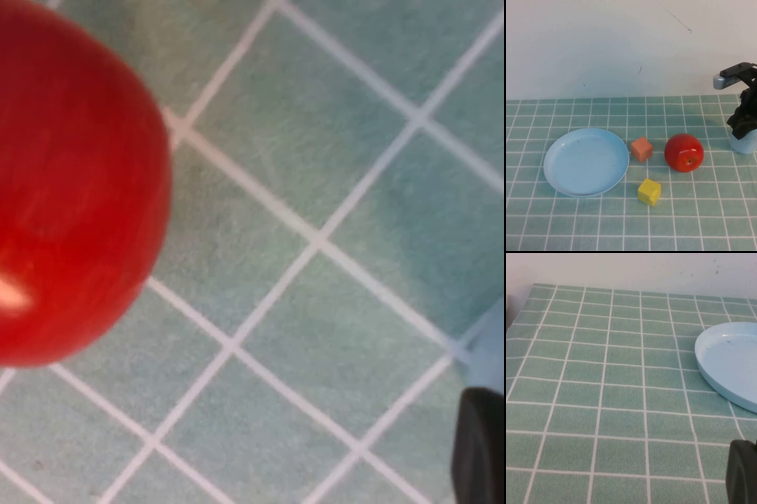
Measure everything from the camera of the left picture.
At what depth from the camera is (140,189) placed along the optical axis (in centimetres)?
13.6

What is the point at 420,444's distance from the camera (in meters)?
0.20

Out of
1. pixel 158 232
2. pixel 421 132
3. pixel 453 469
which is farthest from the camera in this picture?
pixel 421 132

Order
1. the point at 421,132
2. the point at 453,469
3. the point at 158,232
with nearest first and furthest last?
the point at 453,469 → the point at 158,232 → the point at 421,132

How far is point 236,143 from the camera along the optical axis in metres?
0.19

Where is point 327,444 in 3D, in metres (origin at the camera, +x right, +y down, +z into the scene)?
(0.024, 0.061, 0.201)

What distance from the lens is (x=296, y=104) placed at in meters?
0.18

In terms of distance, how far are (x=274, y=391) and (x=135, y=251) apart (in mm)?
82

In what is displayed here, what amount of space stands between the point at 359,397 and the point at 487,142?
8.4cm

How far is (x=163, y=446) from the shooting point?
209 millimetres

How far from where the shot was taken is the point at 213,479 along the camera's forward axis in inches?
8.20

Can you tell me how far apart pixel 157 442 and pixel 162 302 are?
48mm

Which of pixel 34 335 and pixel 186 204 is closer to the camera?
pixel 34 335

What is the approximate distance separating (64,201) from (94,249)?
0.01 meters

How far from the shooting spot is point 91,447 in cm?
21.2

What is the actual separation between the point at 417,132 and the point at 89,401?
133mm

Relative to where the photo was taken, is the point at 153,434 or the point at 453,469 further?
the point at 153,434

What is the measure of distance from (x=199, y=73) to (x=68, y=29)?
5.5 cm

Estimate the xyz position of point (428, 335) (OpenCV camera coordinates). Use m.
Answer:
(0.053, 0.025, 0.190)

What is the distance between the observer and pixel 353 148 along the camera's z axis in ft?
0.60

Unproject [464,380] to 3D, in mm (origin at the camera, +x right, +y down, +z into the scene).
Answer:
(63, 39, 190)

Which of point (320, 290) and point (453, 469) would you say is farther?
point (320, 290)

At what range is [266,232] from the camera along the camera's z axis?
7.50 inches
